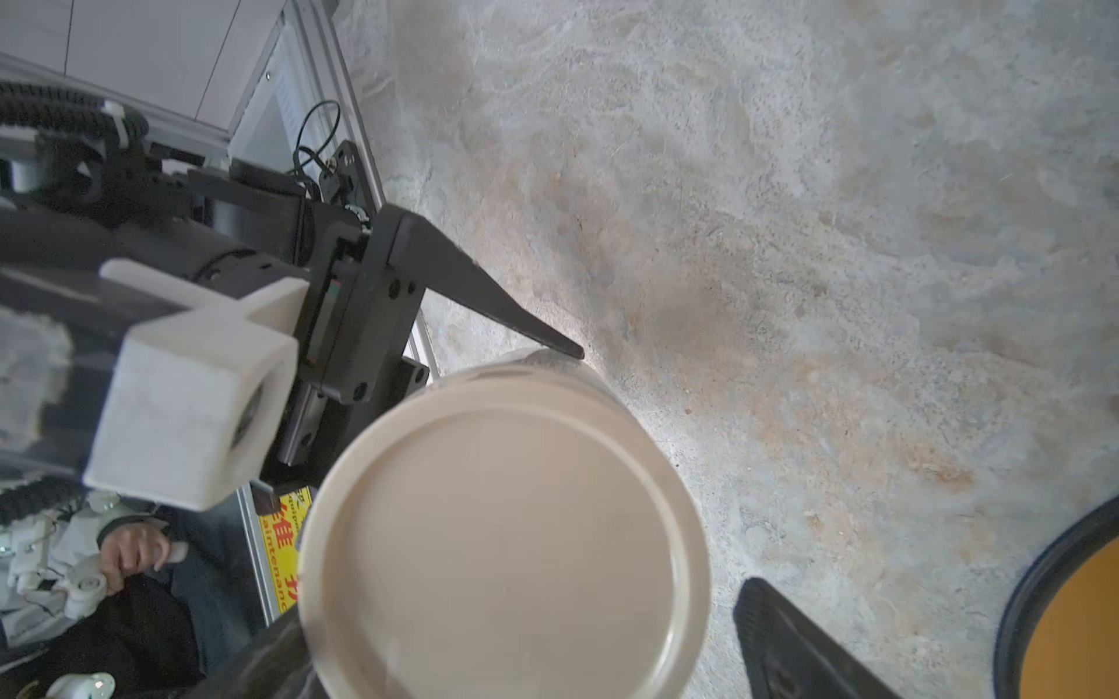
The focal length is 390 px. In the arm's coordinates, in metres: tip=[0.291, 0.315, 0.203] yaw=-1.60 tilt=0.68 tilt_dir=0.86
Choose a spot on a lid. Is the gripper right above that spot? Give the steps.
Lid: at (472, 590)
Going straight down, the gripper lands at: (545, 593)
Error right in the image ≈ -0.001 m
Error up in the image ≈ 0.011 m
Image right, in the arm's axes = (cos(yaw), sin(yaw)) = (cos(-1.60), sin(-1.60)) = (-0.029, -1.000)
Image up, in the arm's axes = (-sin(yaw), cos(yaw)) = (1.000, -0.029)
Move = error right * image right + error up * image up = -0.001 * (-0.029, -1.000) + 0.011 * (1.000, -0.029) = (0.011, 0.001) m
Target = tip + move = (0.291, 0.315) + (0.011, 0.001) = (0.302, 0.316) m
Length of the move = sqrt(0.011^2 + 0.001^2) = 0.011 m
Lined up (within 0.02 m)? 0.011 < 0.02, so yes
